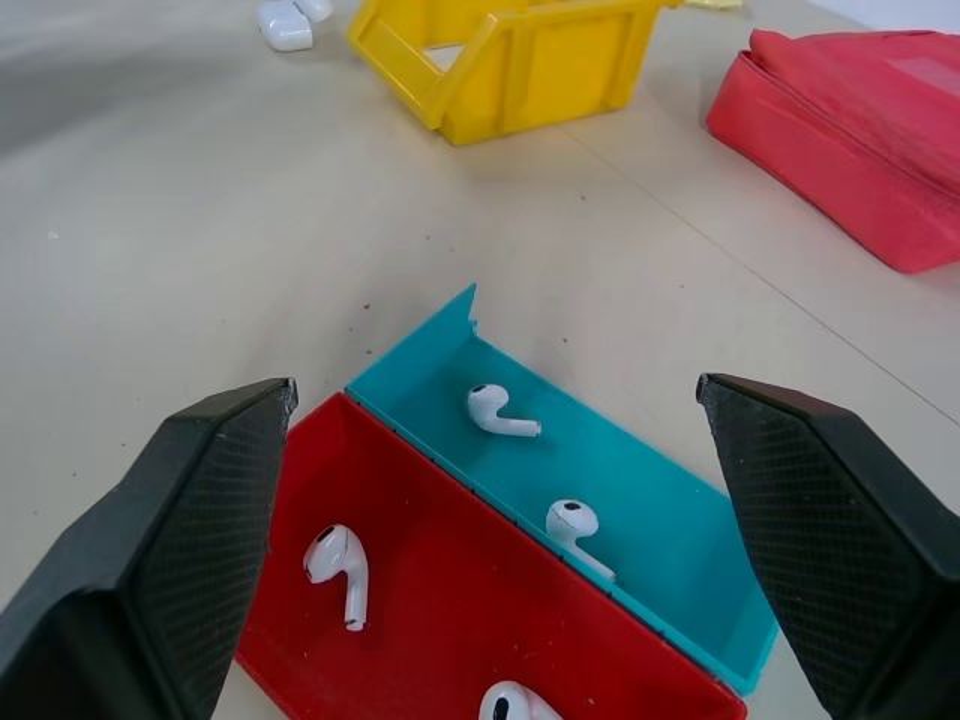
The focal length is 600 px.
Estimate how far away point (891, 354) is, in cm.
29.6
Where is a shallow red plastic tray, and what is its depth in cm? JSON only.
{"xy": [474, 608], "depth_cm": 19.2}
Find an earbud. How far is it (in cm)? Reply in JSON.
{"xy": [488, 398], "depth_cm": 22.7}
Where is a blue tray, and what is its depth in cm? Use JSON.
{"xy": [588, 453], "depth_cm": 23.6}
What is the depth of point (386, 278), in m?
0.297
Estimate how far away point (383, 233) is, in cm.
31.9
